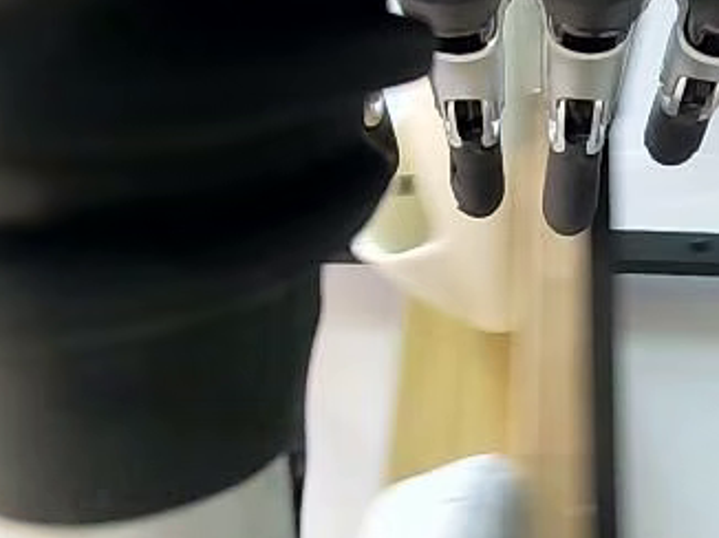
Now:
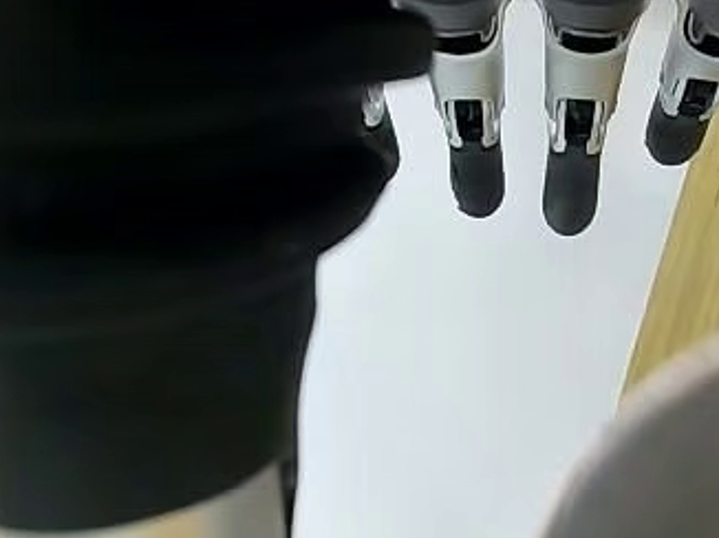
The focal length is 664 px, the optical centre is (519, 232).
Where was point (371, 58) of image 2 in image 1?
on the gripper
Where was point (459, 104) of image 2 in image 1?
on the gripper
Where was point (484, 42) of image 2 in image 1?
on the gripper
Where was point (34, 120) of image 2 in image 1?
on the gripper
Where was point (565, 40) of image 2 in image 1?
on the gripper
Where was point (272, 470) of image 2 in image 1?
on the gripper
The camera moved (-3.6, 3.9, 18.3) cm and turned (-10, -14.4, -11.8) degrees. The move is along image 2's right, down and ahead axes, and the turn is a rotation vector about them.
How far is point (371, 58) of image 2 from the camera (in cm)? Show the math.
Same point in image 1: it moves with the camera, so can't triangulate
Depth ≈ 5.2 cm
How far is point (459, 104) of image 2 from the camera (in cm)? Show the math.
Same point in image 1: it moves with the camera, so can't triangulate
Depth ≈ 11.8 cm
